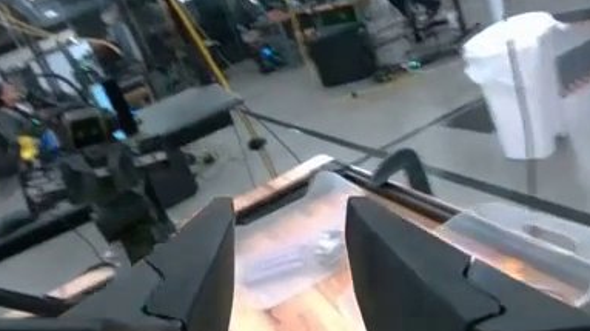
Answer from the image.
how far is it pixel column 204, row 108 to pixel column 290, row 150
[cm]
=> 241.9 centimetres
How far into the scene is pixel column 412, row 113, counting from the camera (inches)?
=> 136.9 inches
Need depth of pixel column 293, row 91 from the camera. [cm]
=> 520.2 centimetres
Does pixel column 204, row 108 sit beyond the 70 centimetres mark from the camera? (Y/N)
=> Y
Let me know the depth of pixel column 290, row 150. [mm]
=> 3669 millimetres
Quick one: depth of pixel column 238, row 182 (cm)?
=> 342.1 centimetres
